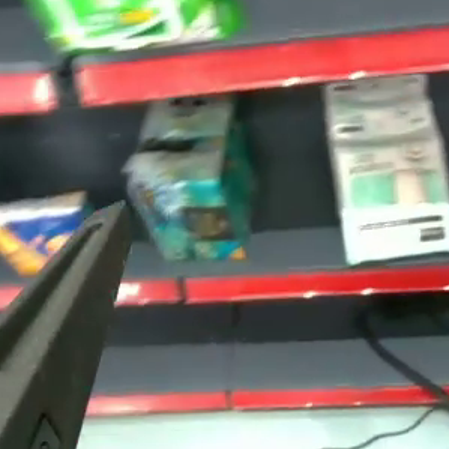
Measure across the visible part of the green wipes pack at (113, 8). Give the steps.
Actual span ≈ 19.3 cm
Opposite edges: (35, 8), (235, 8)
Apparent span = 235 − 35 = 200 px
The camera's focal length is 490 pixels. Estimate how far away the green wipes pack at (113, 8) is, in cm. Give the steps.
Distance from the camera = focal length × actual span ÷ apparent span = 490 × 19.3 ÷ 200 = 47.3 cm
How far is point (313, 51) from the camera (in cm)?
48.1
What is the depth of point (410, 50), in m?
0.47
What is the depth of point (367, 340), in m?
1.10
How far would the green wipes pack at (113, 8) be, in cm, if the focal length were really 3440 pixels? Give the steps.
Distance from the camera = focal length × actual span ÷ apparent span = 3440 × 19.3 ÷ 200 = 332.0 cm
